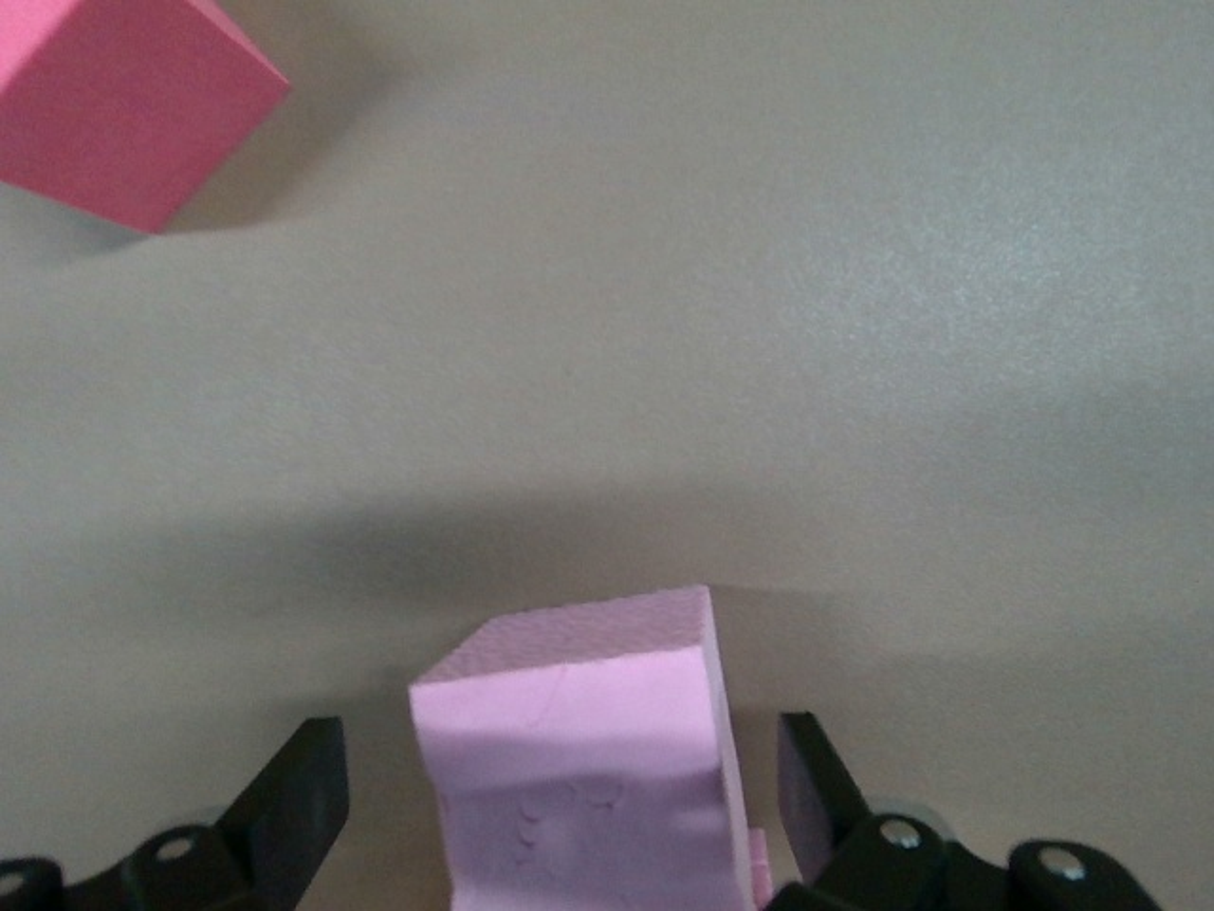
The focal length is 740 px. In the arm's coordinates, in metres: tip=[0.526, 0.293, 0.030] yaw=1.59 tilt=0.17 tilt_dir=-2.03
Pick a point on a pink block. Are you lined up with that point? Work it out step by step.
Pink block: pixel (128, 95)
Where the gripper would land: (562, 726)
Gap right in the picture ≈ -0.105 m
Gap up in the picture ≈ 0.148 m
Picture right, in the arm's axes = (cos(yaw), sin(yaw)) = (cos(1.59), sin(1.59)) = (-0.019, 1.000)
Picture up, in the arm's axes = (-sin(yaw), cos(yaw)) = (-1.000, -0.019)
Move = gap right × picture right + gap up × picture up = -0.105 × (-0.019, 1.000) + 0.148 × (-1.000, -0.019) = (-0.146, -0.108) m
New position = tip + move = (0.526, 0.293) + (-0.146, -0.108) = (0.380, 0.185) m
Length of the move = √((-0.146)² + (-0.108)²) = 0.182 m
Lined up (within 0.02 m)? 0.182 ≥ 0.02, so no
